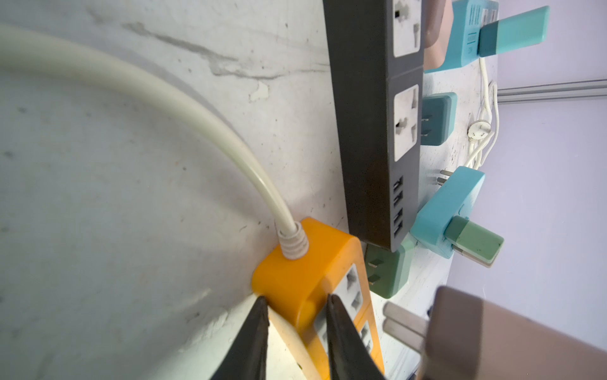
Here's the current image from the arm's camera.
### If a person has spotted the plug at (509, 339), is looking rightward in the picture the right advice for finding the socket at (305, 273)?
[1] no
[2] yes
[1]

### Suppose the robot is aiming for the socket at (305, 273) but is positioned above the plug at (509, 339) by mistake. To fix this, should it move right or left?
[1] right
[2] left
[2]

